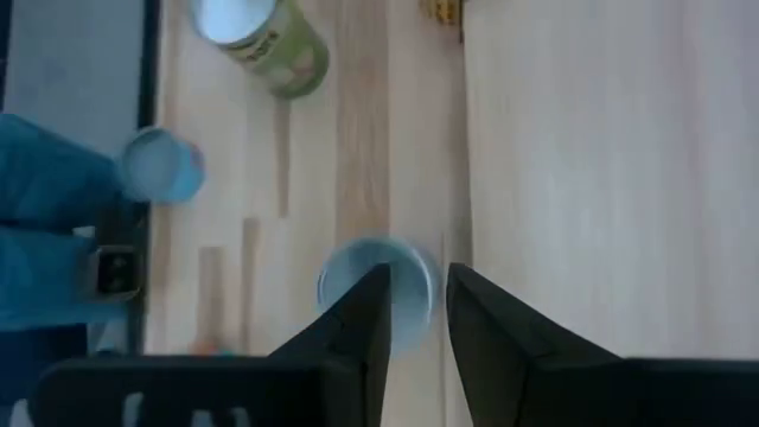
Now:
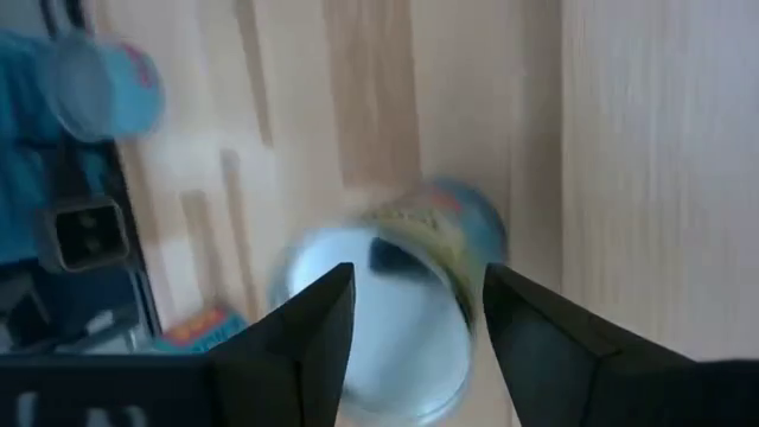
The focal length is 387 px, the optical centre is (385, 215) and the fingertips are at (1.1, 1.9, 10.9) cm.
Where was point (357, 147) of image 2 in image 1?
[347, 221]
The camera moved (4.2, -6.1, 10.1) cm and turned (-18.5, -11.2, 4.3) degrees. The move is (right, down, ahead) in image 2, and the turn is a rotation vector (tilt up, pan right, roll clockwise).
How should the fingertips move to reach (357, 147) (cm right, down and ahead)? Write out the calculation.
Same point in image 1: (347, 221)
Lens distortion: small
Corrected for the turn = (347, 221) rotated by (18.5, 11.2, -4.3) degrees = (419, 92)
Parallax in x = 419 - 357 = 62 px
Pixels from centre = 419 - 385 = 34 px
Depth = (focal length * move right - pixels from centre * move ahead) / parallax = (387 * 4.2 - 34 * 10.1) / 62 = (1625.4 - 343.4) / 62 = 1282 / 62 = 20.7 cm
Right of the camera = (x - centre x) * depth / focal length = (357 - 385) * 20.7 / 387 = -1.5 cm
Down from the camera = (y - centre y) * depth / focal length = (147 - 215) * 20.7 / 387 = -3.6 cm
From the fingertips = (right, down, depth) - fingertips = (-1.5, -3.6, 20.7) - (1.1, 1.9, 10.9) = (-2.6, -5.5, 9.8) cm
Would the fingertips close on that exact spot? no
